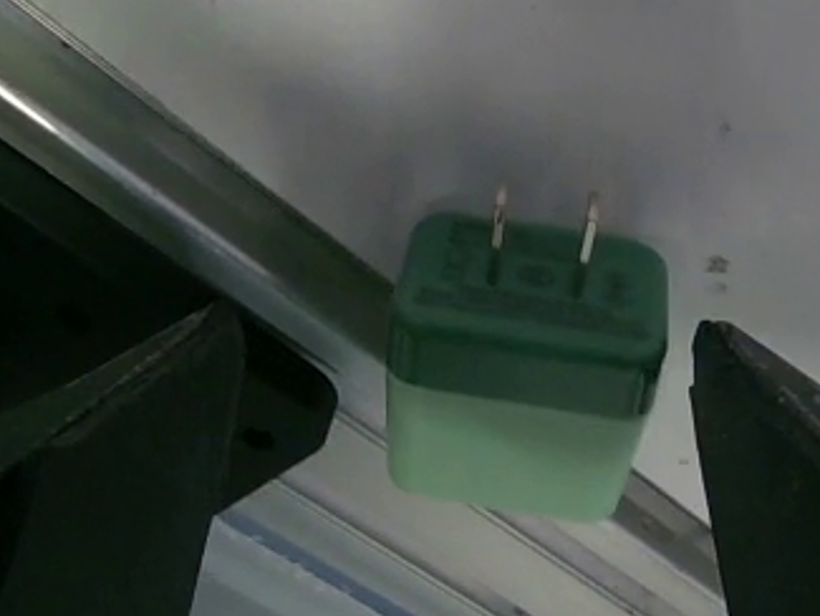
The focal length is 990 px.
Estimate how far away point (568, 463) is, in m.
0.154
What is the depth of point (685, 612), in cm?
22.5
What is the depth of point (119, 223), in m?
0.170
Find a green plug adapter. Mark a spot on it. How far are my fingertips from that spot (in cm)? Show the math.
Where the fingertips would meet: at (464, 335), depth ≈ 14.9 cm
Green plug adapter: at (528, 364), depth ≈ 14.2 cm
Ahead = object depth − fingertip depth = 14.2 − 14.9 = -0.7 cm
Right of the fingertips ≈ 1.0 cm
Down from the fingertips ≈ 0.3 cm
Total distance = √(ahead² + right² + down²) = √((-0.7)² + 1.0² + 0.3²) = 1.3 cm
